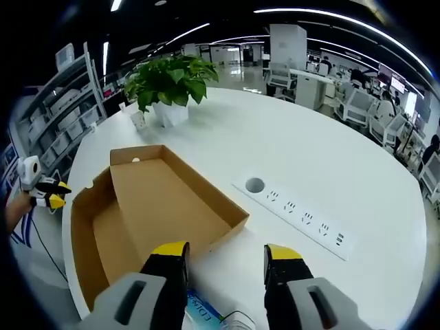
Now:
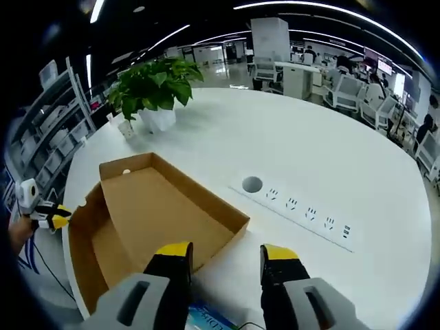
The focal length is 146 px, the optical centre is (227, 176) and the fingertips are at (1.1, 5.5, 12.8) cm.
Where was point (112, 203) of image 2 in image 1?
[120, 188]
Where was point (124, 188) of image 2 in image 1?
[132, 176]
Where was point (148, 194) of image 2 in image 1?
[155, 183]
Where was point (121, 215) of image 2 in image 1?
[128, 200]
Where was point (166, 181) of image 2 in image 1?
[173, 173]
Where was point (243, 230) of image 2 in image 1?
[241, 225]
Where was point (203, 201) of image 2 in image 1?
[207, 195]
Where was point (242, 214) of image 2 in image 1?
[242, 211]
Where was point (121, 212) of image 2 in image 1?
[128, 197]
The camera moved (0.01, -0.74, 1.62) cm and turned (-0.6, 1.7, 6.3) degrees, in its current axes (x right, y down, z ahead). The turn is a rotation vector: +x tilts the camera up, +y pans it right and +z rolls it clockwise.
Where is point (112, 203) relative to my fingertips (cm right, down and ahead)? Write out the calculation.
Same point in image 1: (120, 188)
Lens distortion: too large to triangulate
Depth by eye: about 19.5 cm
Right of the camera: about -20.3 cm
Down from the camera: about 4.8 cm
Offset = (right, down, depth) - fingertips = (-20.3, 4.8, 19.5) - (1.1, 5.5, 12.8) = (-21.4, -0.7, 6.7) cm
If I closed now, would that point be between the fingertips? no
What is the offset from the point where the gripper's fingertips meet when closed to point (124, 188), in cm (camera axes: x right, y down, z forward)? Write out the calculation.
Same point in image 1: (132, 176)
Lens distortion: too large to triangulate
Depth by eye: about 24.1 cm
Right of the camera: about -20.9 cm
Down from the camera: about 2.5 cm
Offset = (right, down, depth) - fingertips = (-20.9, 2.5, 24.1) - (1.1, 5.5, 12.8) = (-22.0, -3.0, 11.3) cm
If I closed now, would that point be between the fingertips? no
